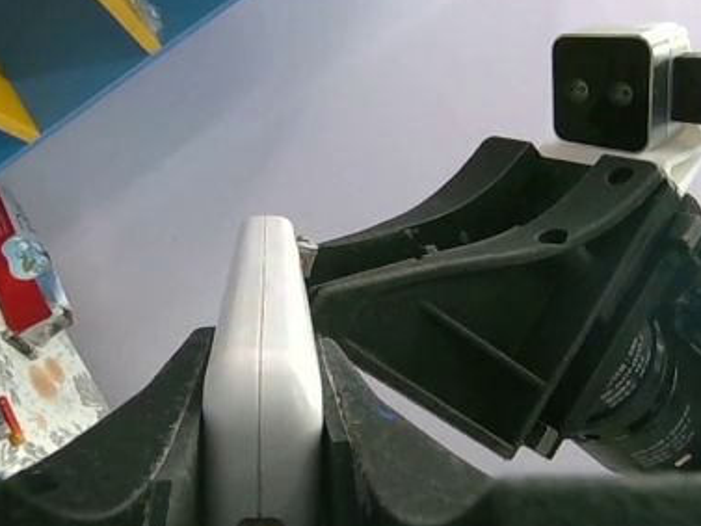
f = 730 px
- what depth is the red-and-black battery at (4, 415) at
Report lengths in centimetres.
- approx. 56.4 centimetres
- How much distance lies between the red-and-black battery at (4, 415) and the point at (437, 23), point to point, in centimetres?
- approx. 61.0 centimetres
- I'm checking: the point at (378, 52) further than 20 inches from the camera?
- yes
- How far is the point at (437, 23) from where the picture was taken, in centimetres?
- approx. 83.6 centimetres
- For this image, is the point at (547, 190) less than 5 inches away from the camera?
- no
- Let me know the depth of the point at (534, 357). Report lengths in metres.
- approx. 0.228 metres
